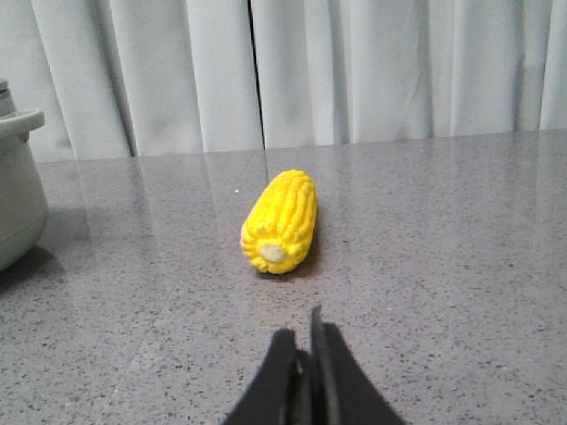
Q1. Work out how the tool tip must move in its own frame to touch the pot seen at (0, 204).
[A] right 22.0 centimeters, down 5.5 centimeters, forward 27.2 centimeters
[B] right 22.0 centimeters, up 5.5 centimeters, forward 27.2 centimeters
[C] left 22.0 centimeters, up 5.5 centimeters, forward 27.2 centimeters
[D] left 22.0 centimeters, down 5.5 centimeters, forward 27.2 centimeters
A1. D

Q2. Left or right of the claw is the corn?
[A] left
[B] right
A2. A

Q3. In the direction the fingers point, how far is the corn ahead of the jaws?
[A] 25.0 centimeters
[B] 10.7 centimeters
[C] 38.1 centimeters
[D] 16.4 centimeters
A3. A

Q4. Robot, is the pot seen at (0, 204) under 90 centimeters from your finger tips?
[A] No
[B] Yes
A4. B

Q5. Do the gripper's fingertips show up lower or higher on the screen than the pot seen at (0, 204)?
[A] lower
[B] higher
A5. A

